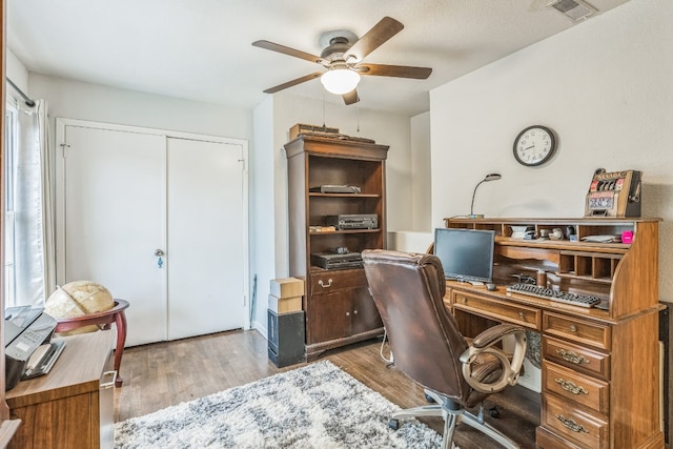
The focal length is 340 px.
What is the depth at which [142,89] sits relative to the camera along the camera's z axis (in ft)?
11.2

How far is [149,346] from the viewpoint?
349 cm

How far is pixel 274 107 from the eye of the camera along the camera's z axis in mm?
3537

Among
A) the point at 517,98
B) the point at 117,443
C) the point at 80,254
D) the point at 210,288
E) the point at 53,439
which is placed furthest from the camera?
the point at 210,288

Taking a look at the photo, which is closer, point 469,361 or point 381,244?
point 469,361

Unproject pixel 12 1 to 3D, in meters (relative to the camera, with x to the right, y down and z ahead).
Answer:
(-1.92, -1.32, 2.01)

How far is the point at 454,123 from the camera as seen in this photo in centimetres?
323

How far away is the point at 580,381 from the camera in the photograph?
68.5 inches

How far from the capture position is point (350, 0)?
2020 millimetres

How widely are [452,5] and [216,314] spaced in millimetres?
3632

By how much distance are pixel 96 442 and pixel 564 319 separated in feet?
7.10

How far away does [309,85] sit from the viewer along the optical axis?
3.37 metres

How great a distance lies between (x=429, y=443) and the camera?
1922 mm

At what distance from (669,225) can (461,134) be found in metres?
1.68

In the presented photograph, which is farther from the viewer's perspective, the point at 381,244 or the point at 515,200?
the point at 381,244

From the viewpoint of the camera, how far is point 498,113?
9.31 feet

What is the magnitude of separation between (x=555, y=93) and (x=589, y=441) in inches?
85.6

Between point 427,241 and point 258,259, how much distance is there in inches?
76.5

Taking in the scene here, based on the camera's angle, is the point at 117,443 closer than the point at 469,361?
No

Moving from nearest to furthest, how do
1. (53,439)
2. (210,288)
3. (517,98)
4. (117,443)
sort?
(53,439) → (117,443) → (517,98) → (210,288)

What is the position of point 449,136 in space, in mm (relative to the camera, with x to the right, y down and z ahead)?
(1094, -855, 3277)

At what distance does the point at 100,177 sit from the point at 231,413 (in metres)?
2.58

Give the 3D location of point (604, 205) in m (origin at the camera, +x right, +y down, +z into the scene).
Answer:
(1.50, -0.11, 1.90)
